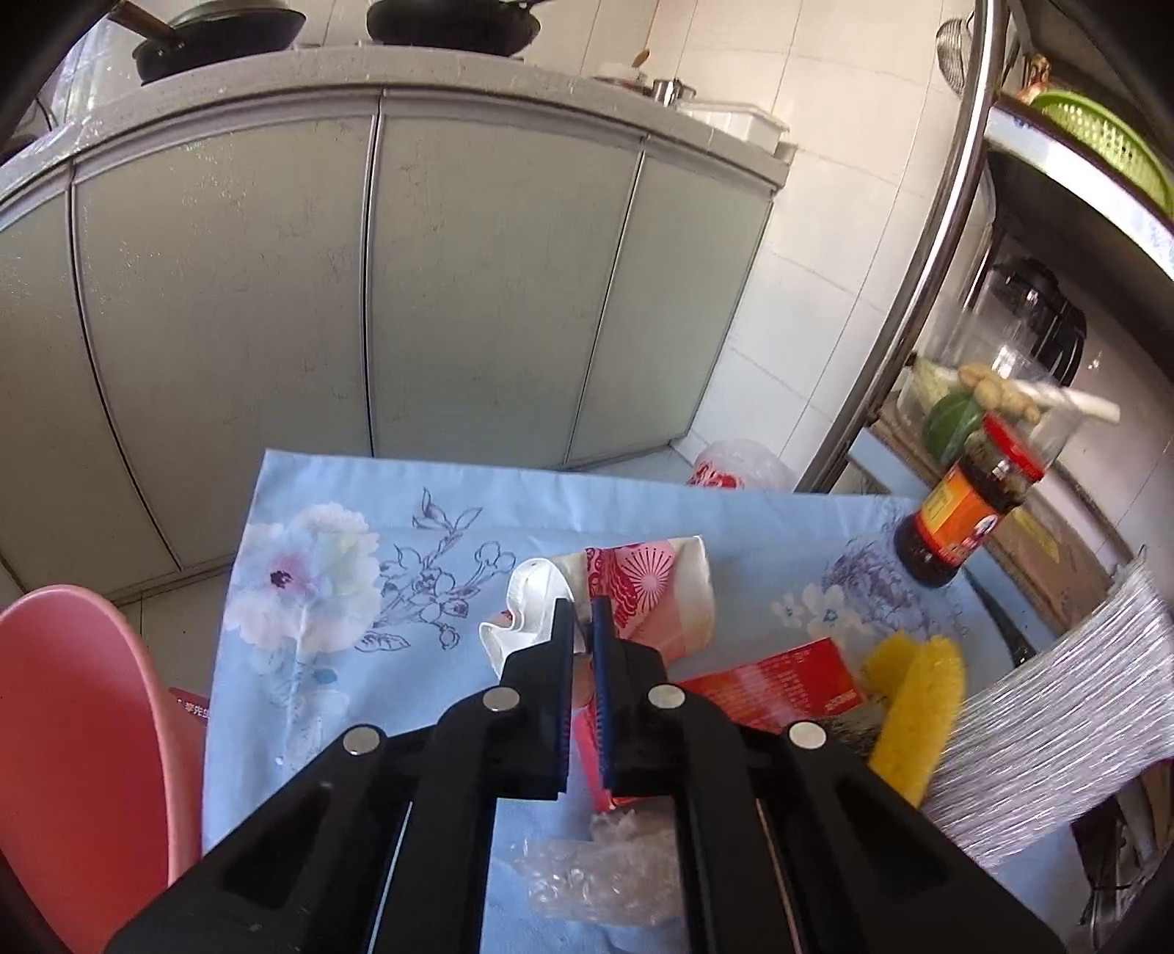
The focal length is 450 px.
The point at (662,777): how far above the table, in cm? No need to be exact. 11 centimeters
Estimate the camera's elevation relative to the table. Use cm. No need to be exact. 18 centimeters
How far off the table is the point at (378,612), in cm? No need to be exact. 0 centimeters
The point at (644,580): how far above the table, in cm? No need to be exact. 5 centimeters
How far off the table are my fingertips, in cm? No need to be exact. 7 centimeters
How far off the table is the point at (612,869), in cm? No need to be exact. 4 centimeters
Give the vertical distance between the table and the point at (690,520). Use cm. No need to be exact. 0 centimeters
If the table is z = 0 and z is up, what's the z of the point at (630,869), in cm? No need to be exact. 4 centimeters
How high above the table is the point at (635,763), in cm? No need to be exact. 11 centimeters
